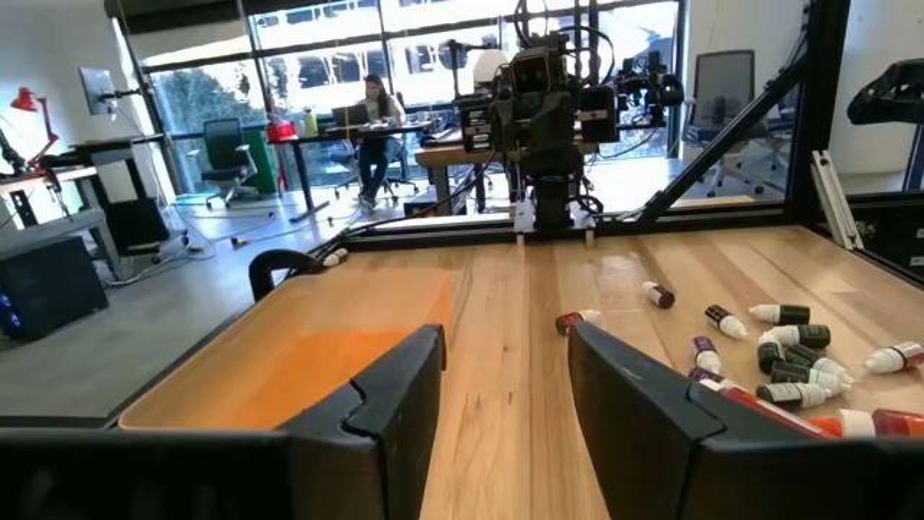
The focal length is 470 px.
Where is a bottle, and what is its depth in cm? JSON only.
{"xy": [719, 318], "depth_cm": 43.7}
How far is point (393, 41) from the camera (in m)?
3.936
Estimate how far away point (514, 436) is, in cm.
34.4
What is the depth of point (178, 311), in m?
2.770
